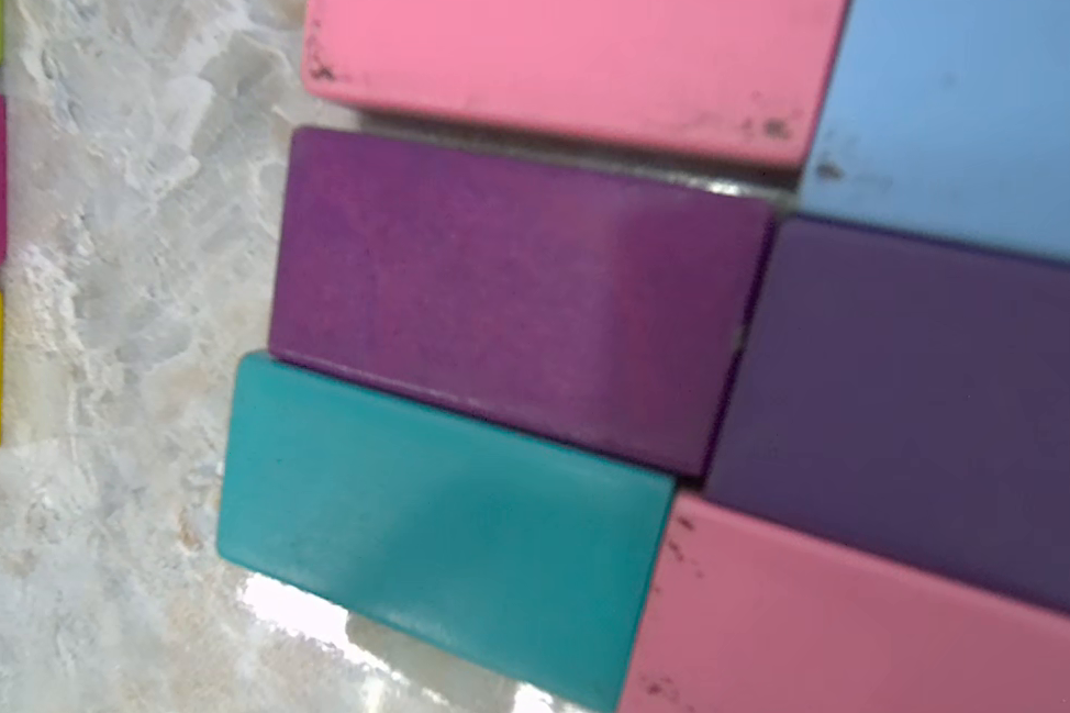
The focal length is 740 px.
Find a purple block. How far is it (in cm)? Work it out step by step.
Location: (517, 292)
Edges: (283, 224), (737, 342)
Size in the image = √((737 − 283)² + (342 − 224)²) = 469 px
True size ≈ 5.9 cm
Distance from the camera = focal length × true size ÷ size in the image = 740 × 5.9 ÷ 469 = 9.3 cm
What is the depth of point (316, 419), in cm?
10.1
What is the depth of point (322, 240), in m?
0.097
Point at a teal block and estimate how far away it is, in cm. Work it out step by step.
Location: (466, 531)
Edges: (226, 470), (644, 596)
Size in the image = √((644 − 226)² + (596 − 470)²) = 437 px
True size ≈ 6.0 cm
Distance from the camera = focal length × true size ÷ size in the image = 740 × 6.0 ÷ 437 = 10.2 cm
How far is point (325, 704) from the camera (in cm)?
12.6
